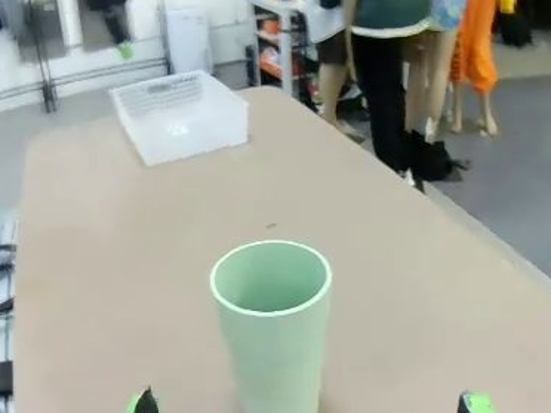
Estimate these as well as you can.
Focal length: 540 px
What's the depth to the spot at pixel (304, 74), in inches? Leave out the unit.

127.3

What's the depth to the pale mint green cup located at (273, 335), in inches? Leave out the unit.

14.0

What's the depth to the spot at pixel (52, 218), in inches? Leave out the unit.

31.1

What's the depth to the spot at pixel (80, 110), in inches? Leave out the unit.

145.5

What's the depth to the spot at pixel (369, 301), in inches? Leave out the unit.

23.1

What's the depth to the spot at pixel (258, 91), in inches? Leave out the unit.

48.3

